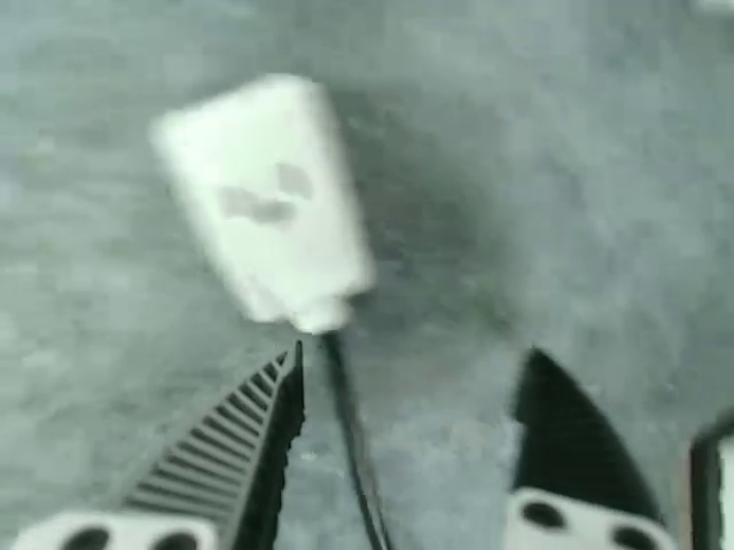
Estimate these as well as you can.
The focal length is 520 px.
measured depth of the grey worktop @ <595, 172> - 6 in
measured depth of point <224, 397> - 4 in
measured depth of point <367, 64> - 5 in
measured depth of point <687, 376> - 6 in
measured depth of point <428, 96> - 5 in
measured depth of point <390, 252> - 5 in
